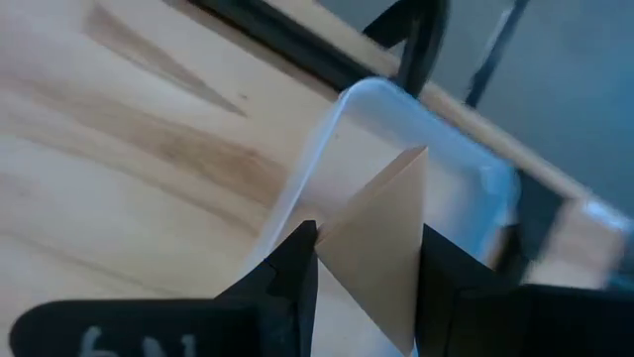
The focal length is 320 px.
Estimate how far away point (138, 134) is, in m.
0.20
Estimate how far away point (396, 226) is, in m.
0.08
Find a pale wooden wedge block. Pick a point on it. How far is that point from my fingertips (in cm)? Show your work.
Where the fingertips would meet: at (352, 236), depth: about 10.9 cm
Pale wooden wedge block: at (369, 243), depth: about 7.9 cm
Ahead = object depth - fingertip depth = 7.9 - 10.9 = -3.0 cm
Right of the fingertips: about 0.1 cm
Down from the fingertips: about -0.3 cm
Distance = sqrt(ahead^2 + right^2 + down^2) = sqrt((-3.0)^2 + 0.1^2 + (-0.3)^2) = 3.0 cm
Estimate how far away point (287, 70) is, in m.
0.23
